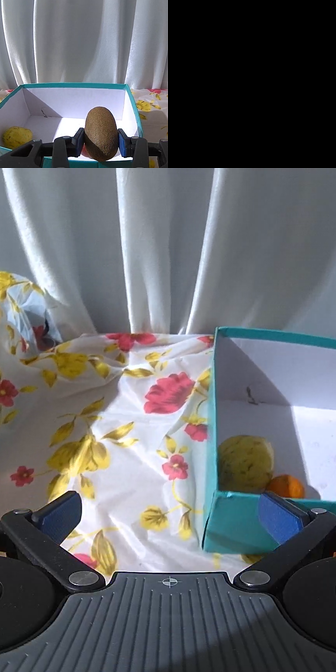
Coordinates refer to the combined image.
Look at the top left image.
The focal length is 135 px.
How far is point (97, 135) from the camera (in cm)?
11.4
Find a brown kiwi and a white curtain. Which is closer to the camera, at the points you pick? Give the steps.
Brown kiwi: at (100, 133), depth ≈ 11.5 cm
White curtain: at (98, 31), depth ≈ 42.1 cm
Comparison: 11.5 < 42.1
Closer to the camera: brown kiwi
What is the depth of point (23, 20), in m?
0.358
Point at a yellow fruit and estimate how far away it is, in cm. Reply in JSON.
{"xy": [17, 136], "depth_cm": 24.1}
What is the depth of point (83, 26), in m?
0.405
